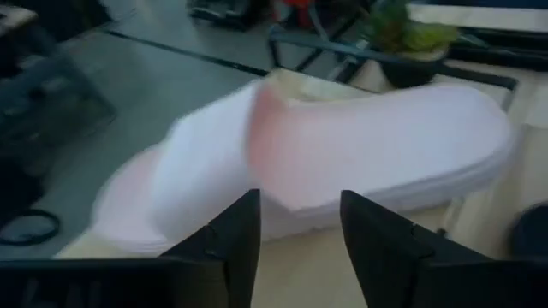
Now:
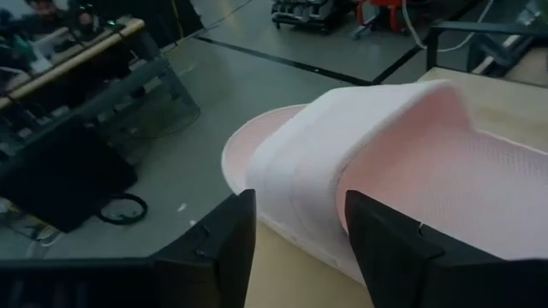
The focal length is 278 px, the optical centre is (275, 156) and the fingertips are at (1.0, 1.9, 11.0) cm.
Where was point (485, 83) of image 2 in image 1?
[303, 77]
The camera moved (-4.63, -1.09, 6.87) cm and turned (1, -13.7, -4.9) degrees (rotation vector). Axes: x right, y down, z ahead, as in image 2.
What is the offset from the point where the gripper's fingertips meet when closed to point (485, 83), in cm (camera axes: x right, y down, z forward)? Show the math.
Match in image 1: (303, 77)
Lens distortion: small
Without the rotation = (303, 77) rotated by (-1, 13.7, 4.9) degrees = (380, 84)
Disparity in x = 380 - 485 = -105 px
Pixels from centre = 380 - 275 = 105 px
Depth = (focal length × move right - pixels from centre × move ahead) / disparity = (278 × (-4.63) - 105 × 6.87) / (-105) = (-1287.14 - 721.35) / (-105) = -2008.49 / (-105) = 19.1 cm
Right of the camera ≈ 14.6 cm
Down from the camera ≈ -5.1 cm
From the fingertips = (right, down, depth) - fingertips = (14.6, -5.1, 19.1) - (1.0, 1.9, 11.0) = (13.6, -7.0, 8.1) cm
Between the fingers? no
